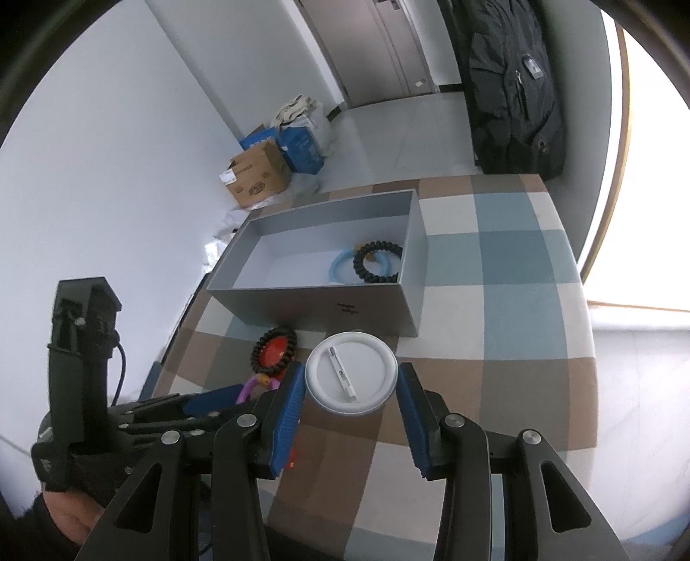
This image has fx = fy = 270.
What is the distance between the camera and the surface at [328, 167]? I'd estimate 1.374 metres.
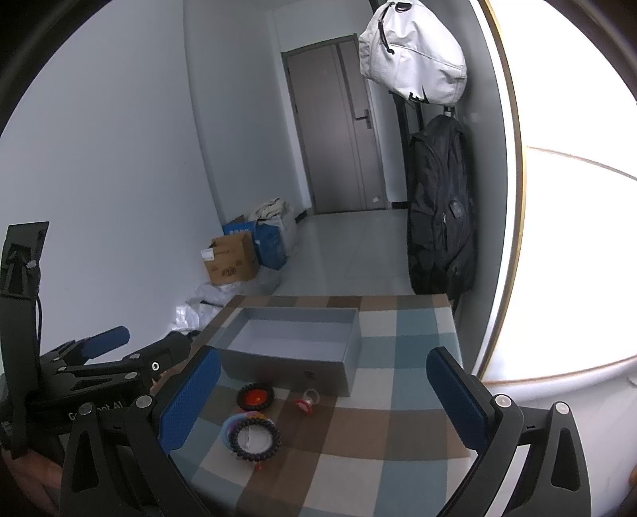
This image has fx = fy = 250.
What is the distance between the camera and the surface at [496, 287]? I'd estimate 0.373 metres.
